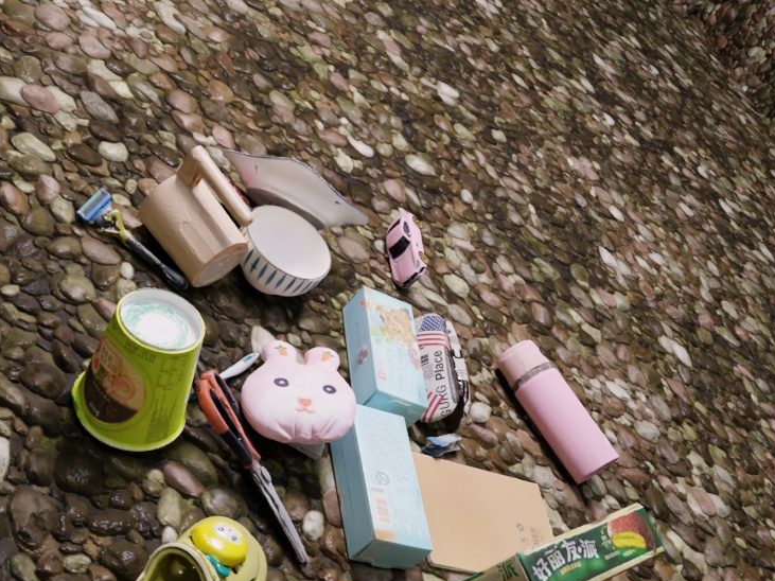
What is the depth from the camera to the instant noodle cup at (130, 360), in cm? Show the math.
Edges: (185, 299), (106, 445)
Real size across the view: about 15.2 cm
Size in the image = sqrt((185 - 106)^2 + (445 - 299)^2) = 166 px
Focal length: about 970 px
Distance = focal length * real size / size in the image = 970 * 15.2 / 166 = 88.8 cm
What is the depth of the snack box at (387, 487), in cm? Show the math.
Edges: (363, 405), (393, 569)
Real size across the view: about 17.6 cm
Size in the image = sqrt((393 - 363)^2 + (569 - 405)^2) = 167 px
Distance = focal length * real size / size in the image = 970 * 17.6 / 167 = 102.2 cm
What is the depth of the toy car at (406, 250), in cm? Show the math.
Edges: (397, 216), (412, 284)
Real size across the view: about 9.5 cm
Size in the image = sqrt((412 - 397)^2 + (284 - 216)^2) = 70 px
Distance = focal length * real size / size in the image = 970 * 9.5 / 70 = 131.6 cm
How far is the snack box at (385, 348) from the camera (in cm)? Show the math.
Edges: (384, 293), (406, 426)
Real size across the view: about 16.2 cm
Size in the image = sqrt((406 - 384)^2 + (426 - 293)^2) = 135 px
Distance = focal length * real size / size in the image = 970 * 16.2 / 135 = 116.4 cm
